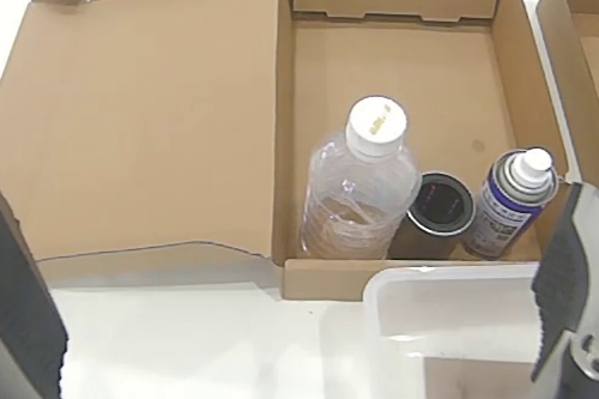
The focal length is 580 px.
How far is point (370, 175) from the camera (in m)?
0.320
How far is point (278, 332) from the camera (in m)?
0.420
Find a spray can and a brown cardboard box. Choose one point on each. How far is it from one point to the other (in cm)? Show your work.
Spray can: at (521, 182), depth ~ 37.0 cm
Brown cardboard box: at (159, 116), depth ~ 47.4 cm
Difference in the image plane ~ 26.0 cm
Depth difference = 47.4 - 37.0 = 10.4 cm
Distance = sqrt(difference in the image plane**2 + depth difference**2) = sqrt(26.0**2 + 10.4**2) = 28.0 cm
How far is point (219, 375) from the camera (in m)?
0.404
